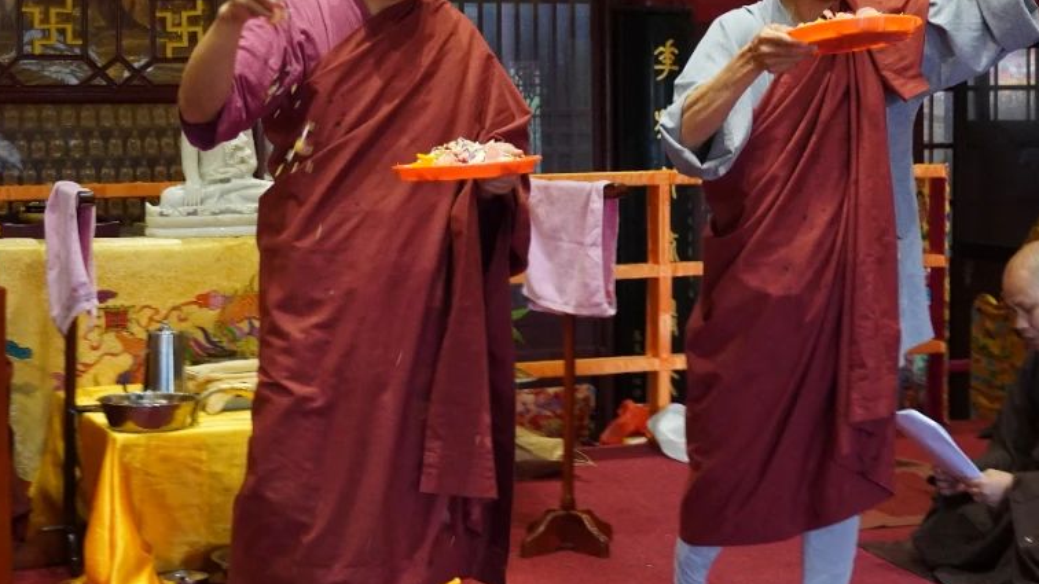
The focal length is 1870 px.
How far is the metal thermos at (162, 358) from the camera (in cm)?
478.9
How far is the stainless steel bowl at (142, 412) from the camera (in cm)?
465.6
